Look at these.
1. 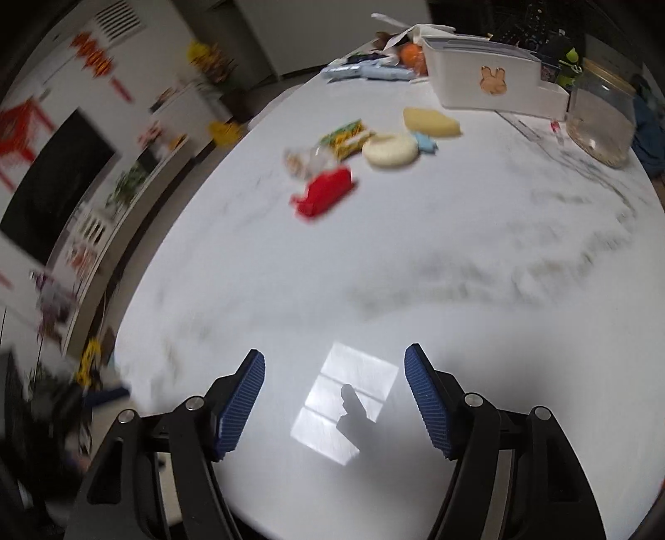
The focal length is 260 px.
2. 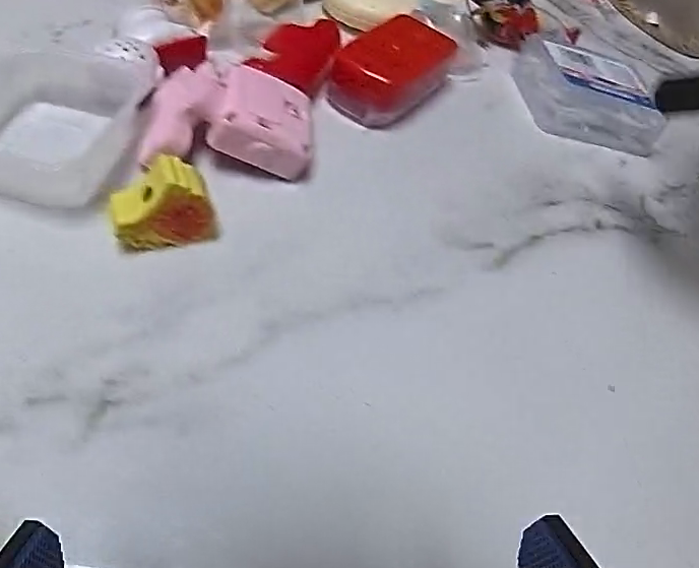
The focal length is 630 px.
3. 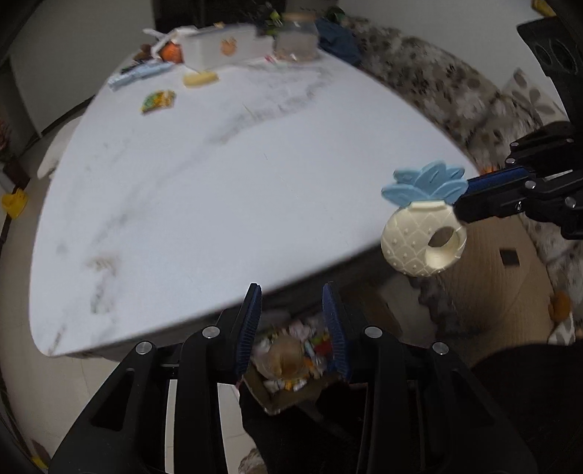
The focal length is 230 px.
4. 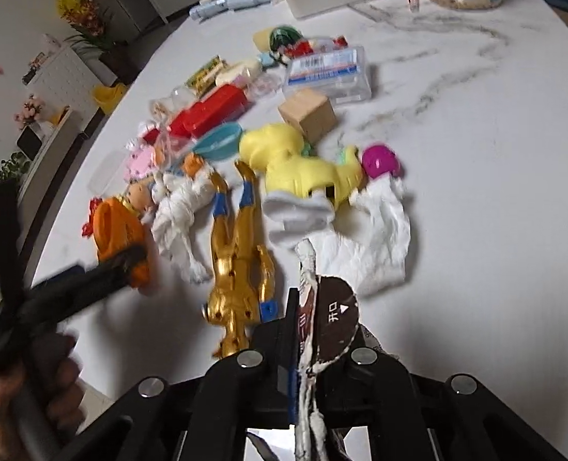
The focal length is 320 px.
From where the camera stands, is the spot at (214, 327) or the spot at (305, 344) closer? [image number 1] the spot at (305, 344)
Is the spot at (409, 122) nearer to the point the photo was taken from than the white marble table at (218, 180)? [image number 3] no
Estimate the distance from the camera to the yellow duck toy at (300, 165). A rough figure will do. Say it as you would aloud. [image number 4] twenty-two centimetres
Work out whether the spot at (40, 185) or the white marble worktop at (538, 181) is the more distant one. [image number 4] the spot at (40, 185)
